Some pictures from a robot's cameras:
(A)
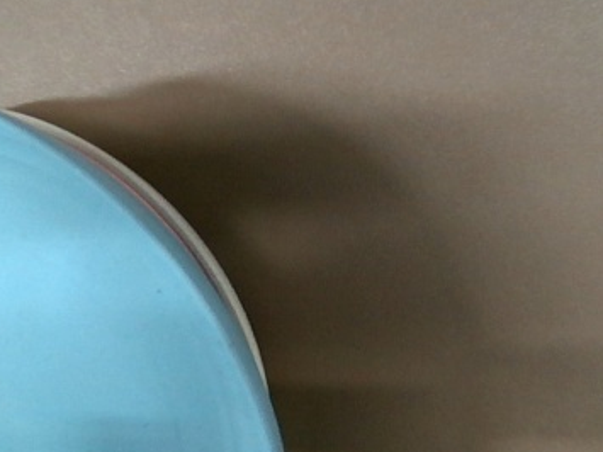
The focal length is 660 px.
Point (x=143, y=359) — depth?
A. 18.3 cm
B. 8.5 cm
A
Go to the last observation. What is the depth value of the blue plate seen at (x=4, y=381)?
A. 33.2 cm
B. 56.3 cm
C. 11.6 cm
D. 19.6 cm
D
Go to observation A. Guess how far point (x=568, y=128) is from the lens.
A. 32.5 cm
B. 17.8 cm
B
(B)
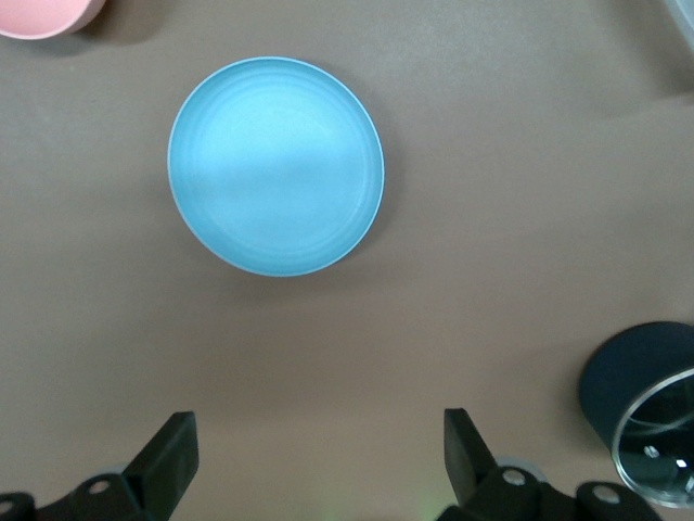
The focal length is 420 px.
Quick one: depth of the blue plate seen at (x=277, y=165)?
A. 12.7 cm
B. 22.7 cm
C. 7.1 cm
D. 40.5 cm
D
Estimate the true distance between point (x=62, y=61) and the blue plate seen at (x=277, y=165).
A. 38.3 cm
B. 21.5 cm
B
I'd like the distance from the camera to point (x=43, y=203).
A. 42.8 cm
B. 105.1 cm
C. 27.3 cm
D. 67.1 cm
A
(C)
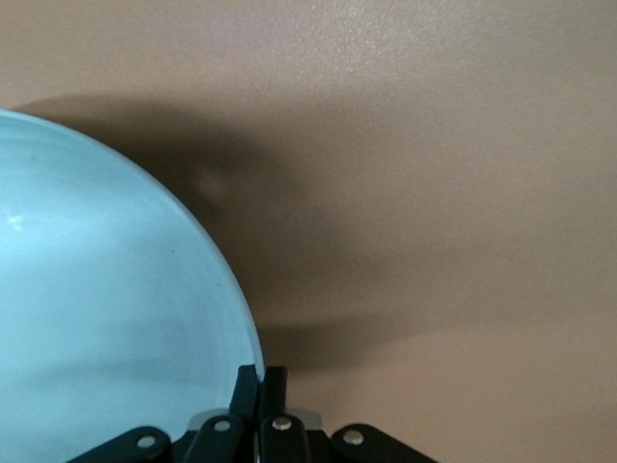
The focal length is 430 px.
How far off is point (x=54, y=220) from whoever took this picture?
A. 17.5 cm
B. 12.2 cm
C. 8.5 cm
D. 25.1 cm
A
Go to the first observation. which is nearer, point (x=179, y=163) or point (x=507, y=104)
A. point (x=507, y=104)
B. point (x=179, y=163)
A
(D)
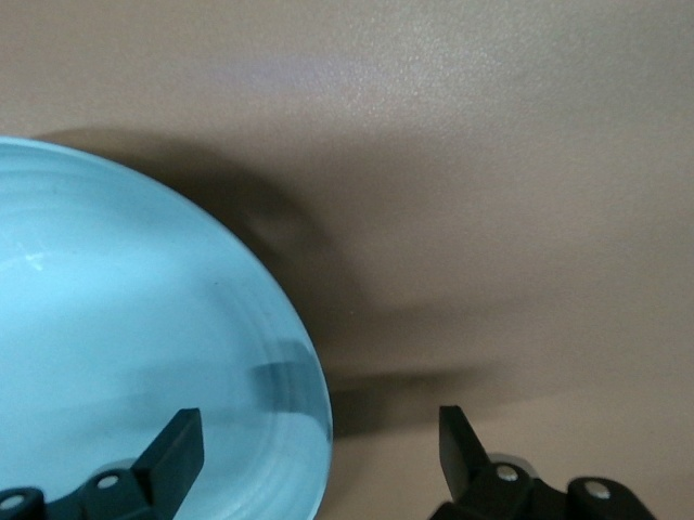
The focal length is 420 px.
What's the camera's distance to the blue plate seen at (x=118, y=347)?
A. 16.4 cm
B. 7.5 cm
A
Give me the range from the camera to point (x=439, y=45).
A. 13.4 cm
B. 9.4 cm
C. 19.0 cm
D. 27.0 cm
A
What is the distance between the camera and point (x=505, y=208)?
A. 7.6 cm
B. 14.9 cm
B
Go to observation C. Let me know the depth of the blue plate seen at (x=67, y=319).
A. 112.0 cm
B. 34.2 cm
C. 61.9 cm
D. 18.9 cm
D
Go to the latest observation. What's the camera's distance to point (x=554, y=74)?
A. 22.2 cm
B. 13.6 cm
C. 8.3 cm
B
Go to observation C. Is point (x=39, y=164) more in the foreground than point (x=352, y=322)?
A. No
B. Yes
B
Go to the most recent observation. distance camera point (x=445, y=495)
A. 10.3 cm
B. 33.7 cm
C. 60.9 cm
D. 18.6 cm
D
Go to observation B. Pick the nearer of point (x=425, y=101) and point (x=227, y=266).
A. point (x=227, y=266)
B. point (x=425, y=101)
B
